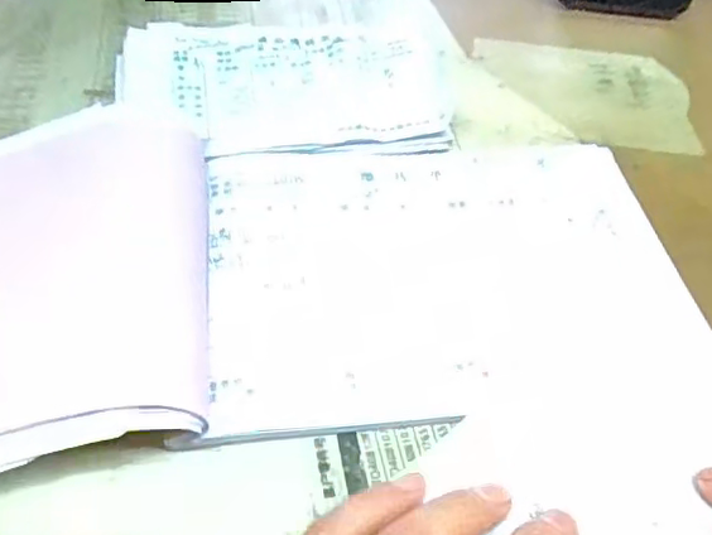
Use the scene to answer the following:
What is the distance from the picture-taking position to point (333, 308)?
265 millimetres

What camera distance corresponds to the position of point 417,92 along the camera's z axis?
35.4cm

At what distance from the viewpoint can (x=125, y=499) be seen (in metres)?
0.222

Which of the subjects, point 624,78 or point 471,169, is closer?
point 471,169

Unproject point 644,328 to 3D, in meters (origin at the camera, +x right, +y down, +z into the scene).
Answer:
(0.106, 0.022, 0.267)

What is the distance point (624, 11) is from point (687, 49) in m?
0.049

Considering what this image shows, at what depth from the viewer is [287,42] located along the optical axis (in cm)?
37.8

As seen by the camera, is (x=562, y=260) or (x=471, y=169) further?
(x=471, y=169)

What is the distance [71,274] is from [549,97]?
0.797 ft

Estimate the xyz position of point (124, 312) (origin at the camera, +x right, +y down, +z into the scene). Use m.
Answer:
(-0.083, 0.016, 0.262)

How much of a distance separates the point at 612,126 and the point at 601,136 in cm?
1.1

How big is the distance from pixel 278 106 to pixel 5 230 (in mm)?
130

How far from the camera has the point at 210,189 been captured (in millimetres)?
296

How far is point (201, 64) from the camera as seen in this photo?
360 millimetres

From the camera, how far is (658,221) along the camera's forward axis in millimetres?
305

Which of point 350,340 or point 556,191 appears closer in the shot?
point 350,340

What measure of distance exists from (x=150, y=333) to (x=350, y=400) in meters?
0.074

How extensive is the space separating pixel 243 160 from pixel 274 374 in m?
0.105

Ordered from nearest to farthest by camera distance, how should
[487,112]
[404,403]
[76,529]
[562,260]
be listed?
[76,529] → [404,403] → [562,260] → [487,112]

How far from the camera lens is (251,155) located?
1.021 ft

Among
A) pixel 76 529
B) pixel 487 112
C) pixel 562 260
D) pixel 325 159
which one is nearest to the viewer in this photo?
pixel 76 529

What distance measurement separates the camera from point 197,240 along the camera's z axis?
0.917 ft

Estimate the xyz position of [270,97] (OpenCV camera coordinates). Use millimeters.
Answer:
(-41, -81, 346)
